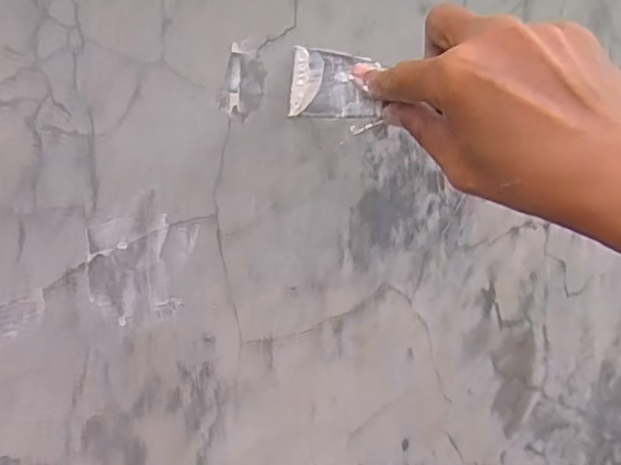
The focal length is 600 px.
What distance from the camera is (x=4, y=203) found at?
26.2 centimetres

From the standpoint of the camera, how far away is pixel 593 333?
60.4cm

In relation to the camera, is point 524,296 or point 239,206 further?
point 524,296

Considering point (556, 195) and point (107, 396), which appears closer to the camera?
point (556, 195)

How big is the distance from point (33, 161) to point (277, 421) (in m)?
0.22

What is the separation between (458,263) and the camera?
0.47 metres

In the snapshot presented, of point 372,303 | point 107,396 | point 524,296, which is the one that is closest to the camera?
point 107,396

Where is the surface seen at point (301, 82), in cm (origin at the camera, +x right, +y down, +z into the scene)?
(-0.5, -8.3, 33.5)

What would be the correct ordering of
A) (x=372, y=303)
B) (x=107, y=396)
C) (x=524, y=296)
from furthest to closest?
1. (x=524, y=296)
2. (x=372, y=303)
3. (x=107, y=396)

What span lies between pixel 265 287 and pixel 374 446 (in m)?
0.17

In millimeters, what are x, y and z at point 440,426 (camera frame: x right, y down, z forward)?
(107, 159, 496)

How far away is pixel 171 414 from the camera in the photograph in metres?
0.34

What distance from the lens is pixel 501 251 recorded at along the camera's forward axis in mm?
491

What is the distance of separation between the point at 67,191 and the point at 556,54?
21.6 cm

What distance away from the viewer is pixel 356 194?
38.8 centimetres

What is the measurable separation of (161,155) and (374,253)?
0.17 meters

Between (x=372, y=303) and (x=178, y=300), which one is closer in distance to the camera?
(x=178, y=300)

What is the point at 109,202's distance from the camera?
11.43 inches

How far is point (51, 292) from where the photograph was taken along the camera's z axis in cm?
28.2

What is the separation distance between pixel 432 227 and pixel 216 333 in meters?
0.18

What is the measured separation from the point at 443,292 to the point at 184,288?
0.710 ft

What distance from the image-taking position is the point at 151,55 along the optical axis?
11.37 inches

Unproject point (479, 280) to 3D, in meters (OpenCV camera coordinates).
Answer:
(0.135, 0.038, 0.485)
